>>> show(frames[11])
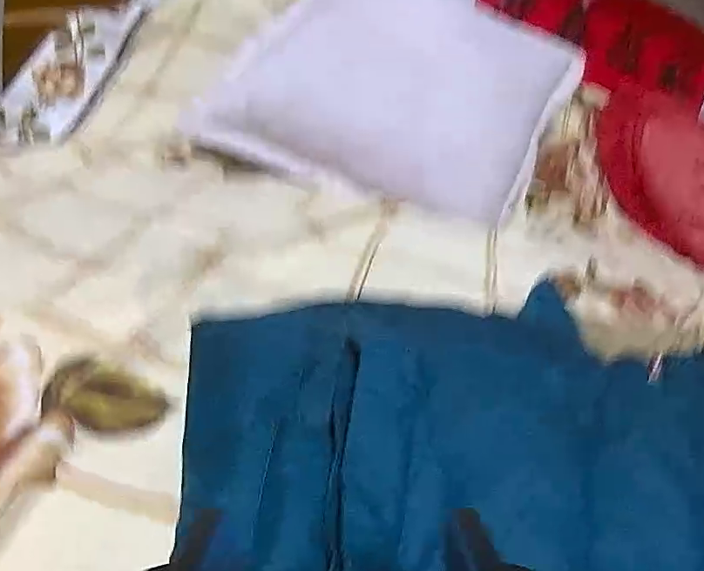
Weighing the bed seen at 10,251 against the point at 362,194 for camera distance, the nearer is the bed seen at 10,251.
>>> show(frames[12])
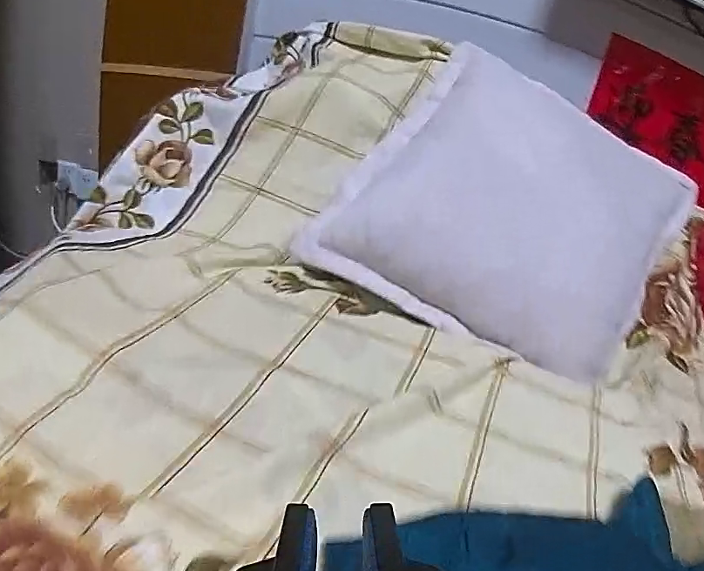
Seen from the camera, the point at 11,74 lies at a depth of 111.7 centimetres.
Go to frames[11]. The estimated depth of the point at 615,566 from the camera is 15.9 centimetres.
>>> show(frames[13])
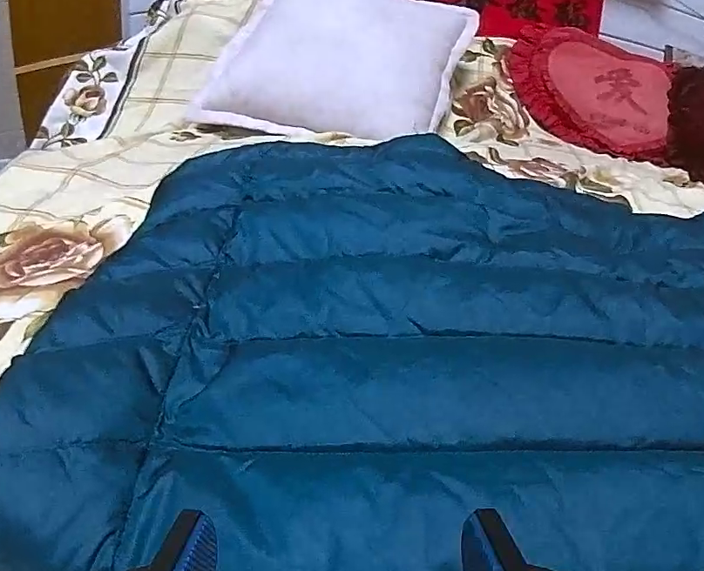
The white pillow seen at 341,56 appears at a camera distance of 82.8 centimetres.
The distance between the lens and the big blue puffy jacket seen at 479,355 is 20.2 centimetres.
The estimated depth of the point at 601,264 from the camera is 25.9 centimetres.
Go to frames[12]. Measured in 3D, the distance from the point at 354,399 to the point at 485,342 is 19.8 centimetres.
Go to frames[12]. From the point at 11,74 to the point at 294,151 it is 97.8 centimetres.
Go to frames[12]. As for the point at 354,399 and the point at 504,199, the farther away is the point at 504,199.
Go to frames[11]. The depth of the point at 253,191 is 53.1 centimetres.
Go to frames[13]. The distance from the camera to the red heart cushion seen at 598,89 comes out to 104.3 centimetres.
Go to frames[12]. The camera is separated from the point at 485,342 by 56.5 centimetres.
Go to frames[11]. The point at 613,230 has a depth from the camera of 81.9 centimetres.
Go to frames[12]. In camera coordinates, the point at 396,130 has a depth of 64.5 centimetres.
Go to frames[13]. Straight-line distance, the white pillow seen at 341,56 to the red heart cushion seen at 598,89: 59.4 centimetres.
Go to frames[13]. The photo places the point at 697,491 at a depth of 15.1 centimetres.
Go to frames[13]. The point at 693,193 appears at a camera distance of 74.3 centimetres.
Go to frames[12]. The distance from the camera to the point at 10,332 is 38.6 centimetres.
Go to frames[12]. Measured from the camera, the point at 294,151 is 70.4 centimetres away.
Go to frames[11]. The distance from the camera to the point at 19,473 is 20.1 centimetres.
